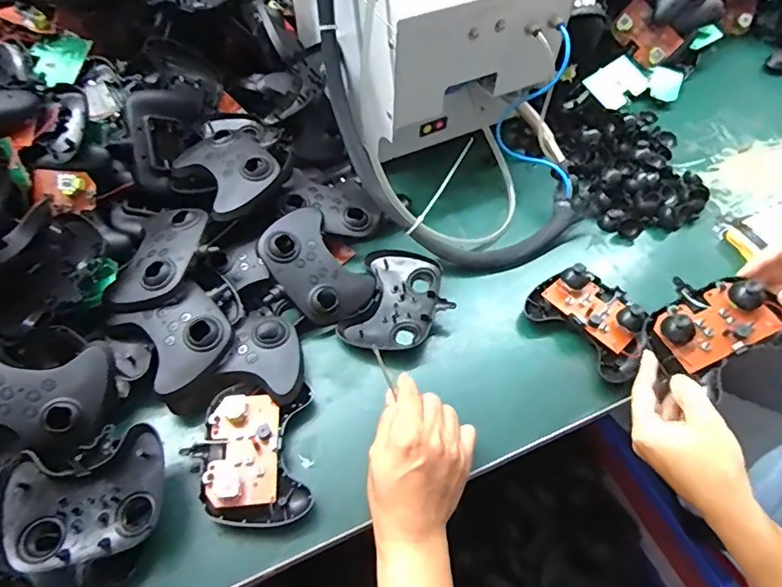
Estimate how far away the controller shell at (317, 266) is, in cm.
50.9
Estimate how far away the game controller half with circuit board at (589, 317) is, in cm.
51.1
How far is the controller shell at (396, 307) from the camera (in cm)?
52.2
